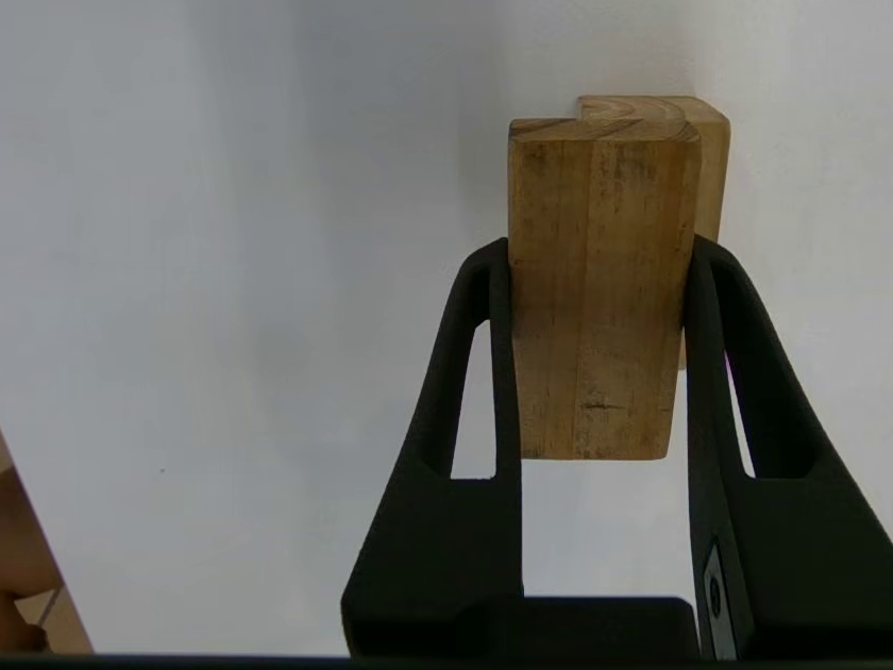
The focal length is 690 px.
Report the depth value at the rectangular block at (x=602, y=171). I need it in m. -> 0.124 m
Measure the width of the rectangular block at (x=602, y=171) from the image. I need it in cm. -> 3.3 cm
